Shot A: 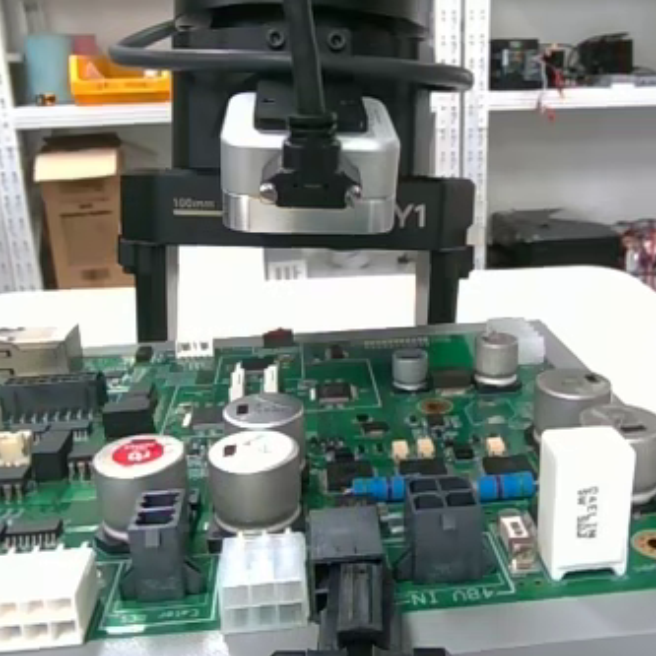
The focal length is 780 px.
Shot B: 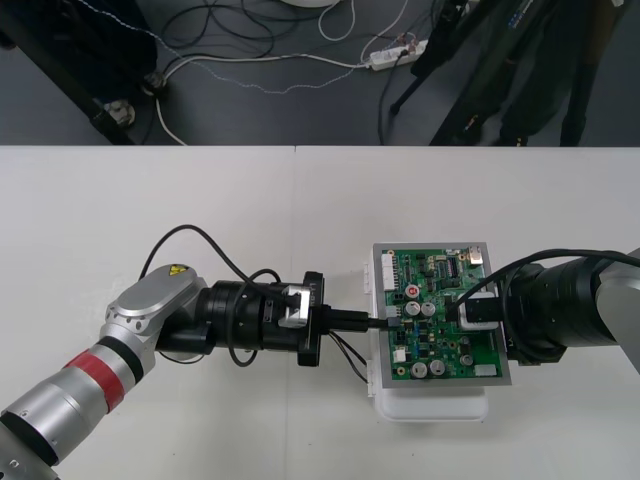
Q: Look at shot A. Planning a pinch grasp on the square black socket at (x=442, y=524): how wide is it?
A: about 1.4 cm
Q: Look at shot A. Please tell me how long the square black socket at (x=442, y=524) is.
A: about 2.0 cm
